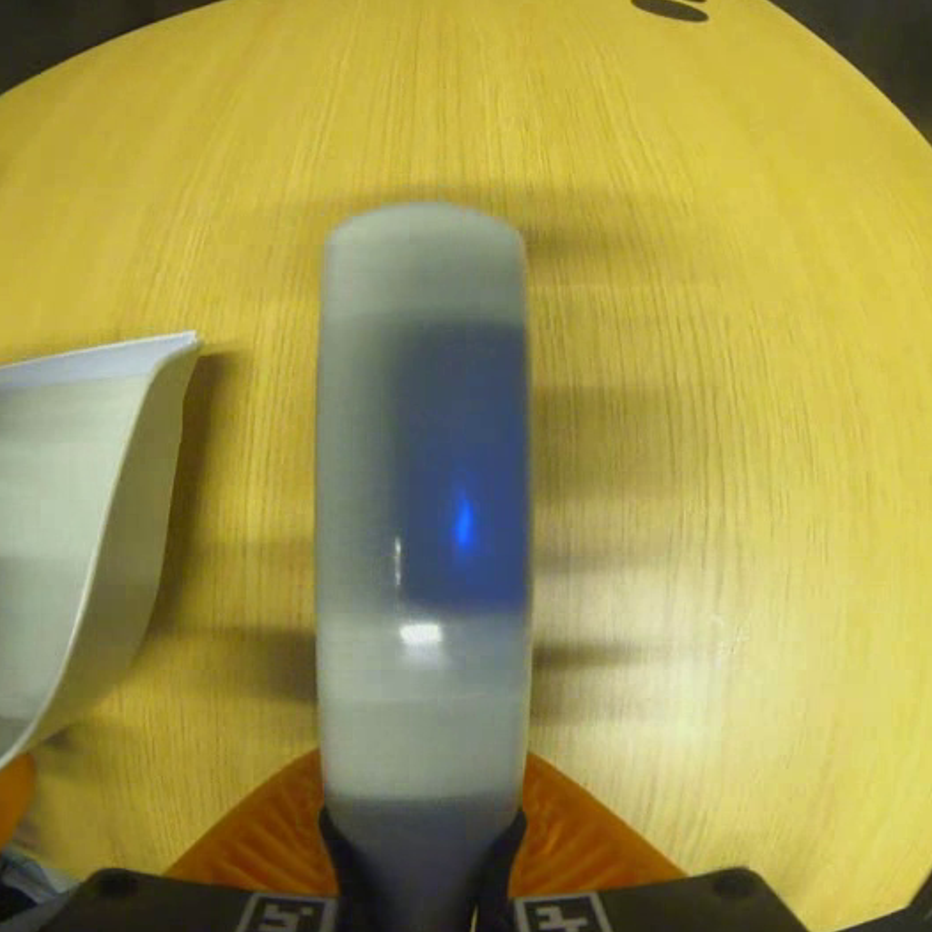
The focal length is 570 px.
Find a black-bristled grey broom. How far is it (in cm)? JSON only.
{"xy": [424, 514], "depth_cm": 8.6}
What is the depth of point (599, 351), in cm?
17.7
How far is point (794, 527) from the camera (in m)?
0.163
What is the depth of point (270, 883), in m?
0.075
